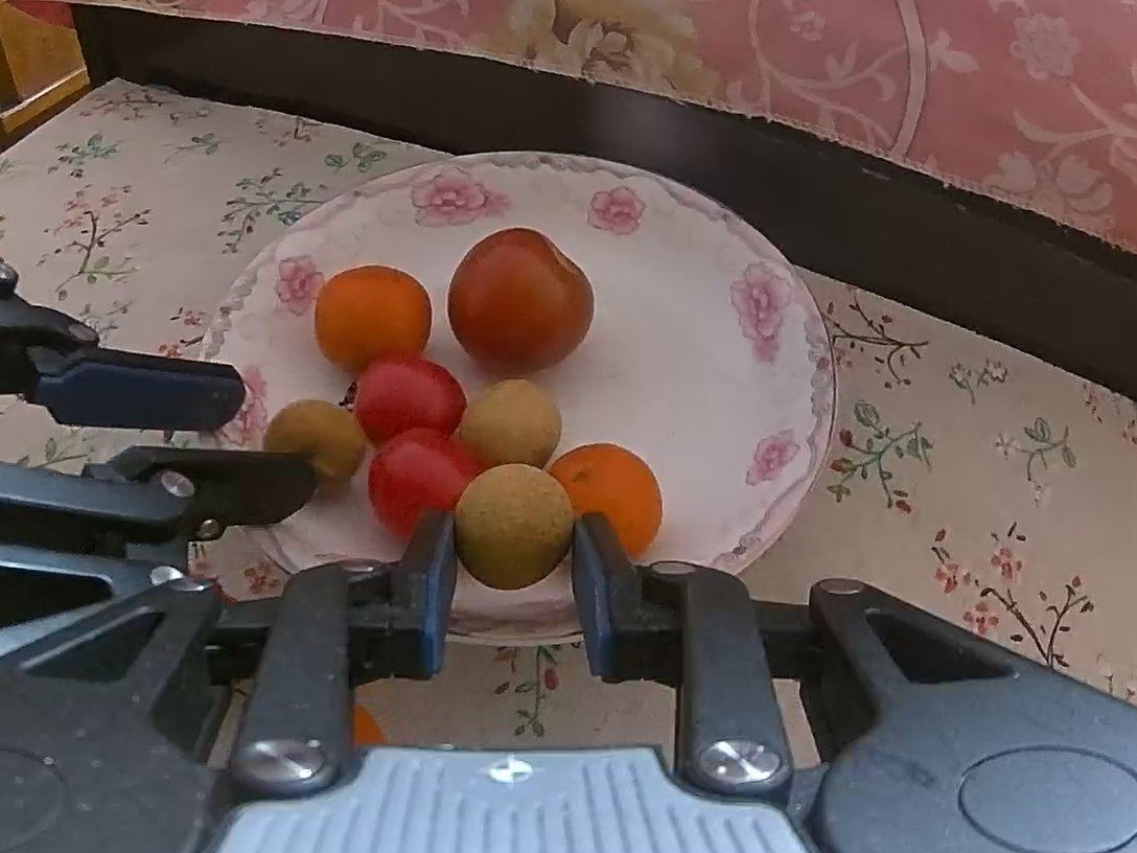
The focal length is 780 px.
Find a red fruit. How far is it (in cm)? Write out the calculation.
Location: (405, 389)
Endpoints: (353, 405), (461, 388)
Size in pixels = √((461 - 353)² + (405 - 388)²) = 109 px
Actual size ≈ 3.0 cm
Depth = focal length × actual size / size in pixels = 780 × 3.0 / 109 = 21.5 cm
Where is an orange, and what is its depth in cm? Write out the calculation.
Location: (603, 479)
Endpoints: (566, 451), (659, 526)
Size in pixels = √((659 - 566)² + (526 - 451)²) = 119 px
Actual size ≈ 2.9 cm
Depth = focal length × actual size / size in pixels = 780 × 2.9 / 119 = 19.0 cm
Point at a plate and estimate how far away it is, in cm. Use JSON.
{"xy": [701, 365], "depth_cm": 23.8}
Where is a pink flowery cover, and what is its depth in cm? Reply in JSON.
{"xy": [928, 2], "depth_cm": 20.7}
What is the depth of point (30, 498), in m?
0.106
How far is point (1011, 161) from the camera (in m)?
0.211
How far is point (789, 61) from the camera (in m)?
0.238
